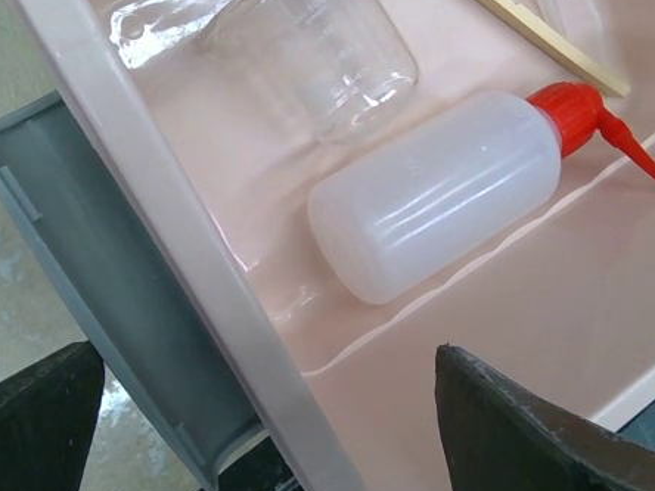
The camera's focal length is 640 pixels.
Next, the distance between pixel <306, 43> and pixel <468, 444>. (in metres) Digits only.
0.212

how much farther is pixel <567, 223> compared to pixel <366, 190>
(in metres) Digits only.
0.043

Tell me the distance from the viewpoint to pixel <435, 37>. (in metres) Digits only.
0.309

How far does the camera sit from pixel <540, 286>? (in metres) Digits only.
0.266

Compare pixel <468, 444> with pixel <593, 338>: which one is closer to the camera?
pixel <468, 444>

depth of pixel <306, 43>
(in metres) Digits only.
0.286

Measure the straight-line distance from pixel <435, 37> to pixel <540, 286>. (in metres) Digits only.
0.130

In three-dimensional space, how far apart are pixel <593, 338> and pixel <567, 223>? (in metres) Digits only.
0.083

